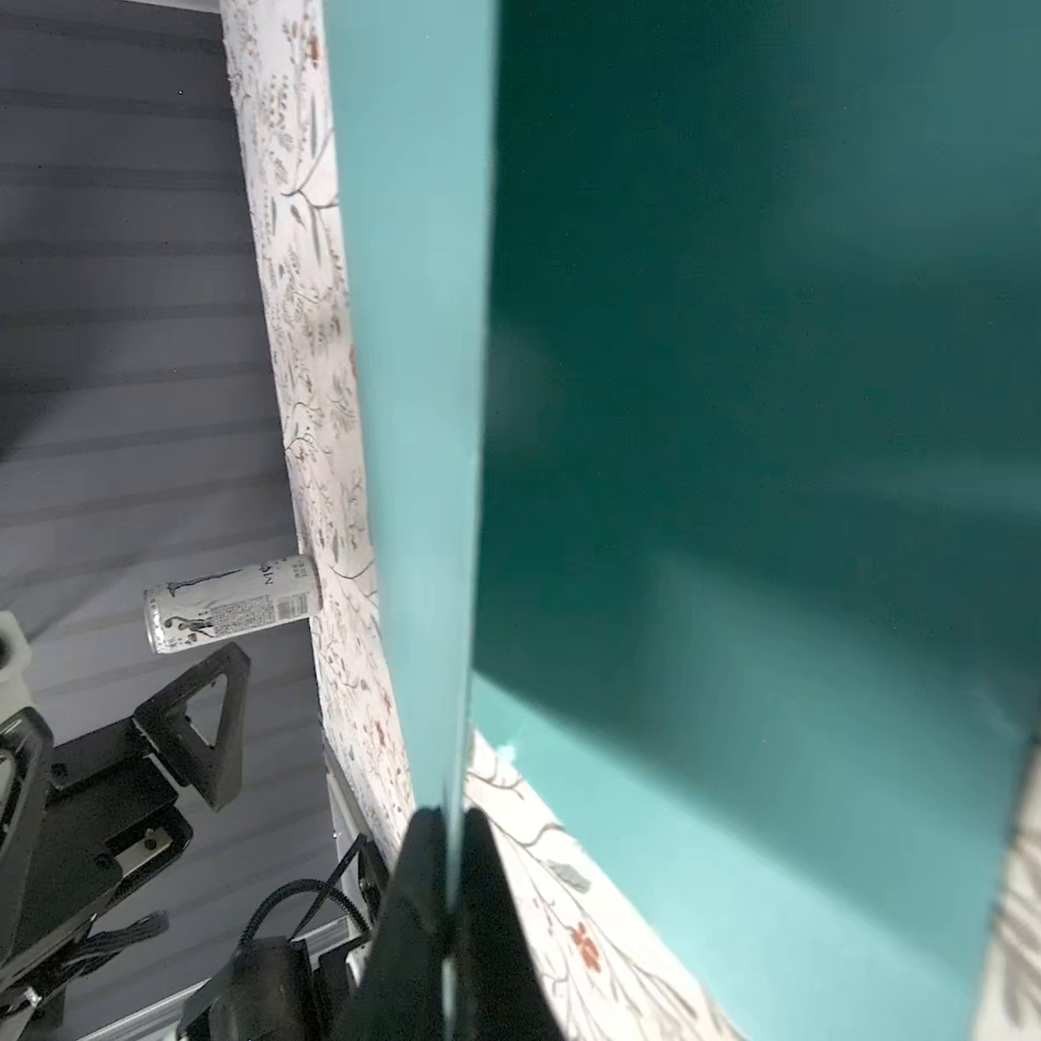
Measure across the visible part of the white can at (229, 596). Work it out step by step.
True span ≈ 5.3 cm
Edge pixels: (224, 572), (239, 634)
Apparent span = √((239 − 224)² + (634 − 572)²) = 64 px
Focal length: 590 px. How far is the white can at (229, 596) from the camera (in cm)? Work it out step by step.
Distance from the camera = focal length × true span / apparent span = 590 × 5.3 / 64 = 48.9 cm
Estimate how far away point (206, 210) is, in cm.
58.7
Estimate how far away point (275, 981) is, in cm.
39.4
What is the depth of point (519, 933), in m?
0.07
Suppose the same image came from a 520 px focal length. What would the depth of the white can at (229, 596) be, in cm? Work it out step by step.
Distance from the camera = focal length × true span / apparent span = 520 × 5.3 / 64 = 43.1 cm
